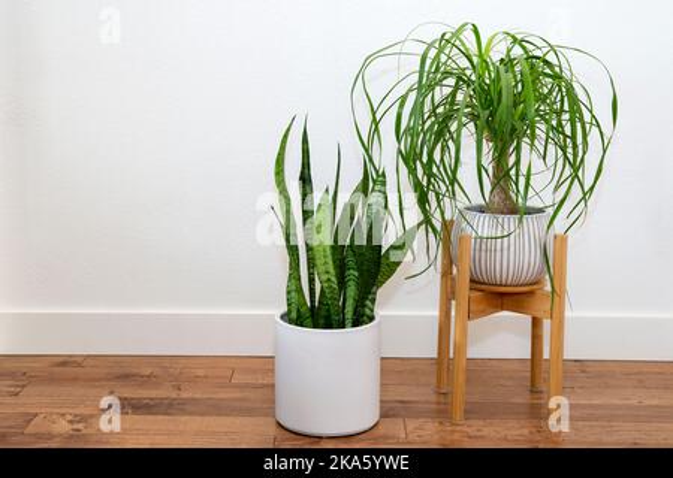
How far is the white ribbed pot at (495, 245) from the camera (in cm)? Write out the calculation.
Edges: (451, 246), (550, 246)
Real size ≈ 20.8 cm
Apparent size = 550 - 451 = 99 px
Focal length ≈ 800 px
Depth = focal length * real size / apparent size = 800 * 20.8 / 99 = 168.1 cm
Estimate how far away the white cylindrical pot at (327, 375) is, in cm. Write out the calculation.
Edges: (327, 329), (327, 436)
Real size ≈ 21.6 cm
Apparent size = 436 - 329 = 107 px
Depth = focal length * real size / apparent size = 800 * 21.6 / 107 = 161.5 cm
